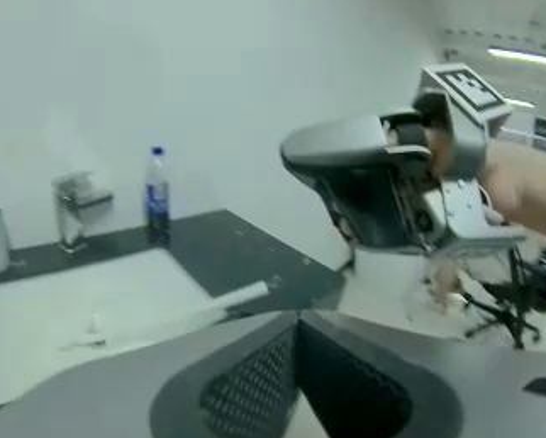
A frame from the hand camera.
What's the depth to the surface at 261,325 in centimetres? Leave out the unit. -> 9.9
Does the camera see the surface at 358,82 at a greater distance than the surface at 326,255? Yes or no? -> No.
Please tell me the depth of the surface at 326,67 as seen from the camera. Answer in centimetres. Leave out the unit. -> 120.0
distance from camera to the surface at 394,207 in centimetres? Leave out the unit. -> 14.8
